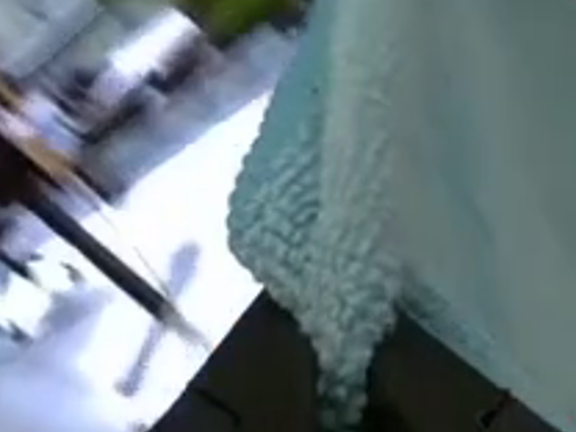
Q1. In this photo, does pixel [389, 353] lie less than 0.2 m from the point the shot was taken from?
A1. yes

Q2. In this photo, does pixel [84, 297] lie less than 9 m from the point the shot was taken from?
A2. yes

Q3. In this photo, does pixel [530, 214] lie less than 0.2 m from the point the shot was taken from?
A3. yes

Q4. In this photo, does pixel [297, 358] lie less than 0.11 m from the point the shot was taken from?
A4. yes

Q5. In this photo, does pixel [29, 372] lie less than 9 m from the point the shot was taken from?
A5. yes

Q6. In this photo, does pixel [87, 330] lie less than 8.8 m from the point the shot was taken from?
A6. yes

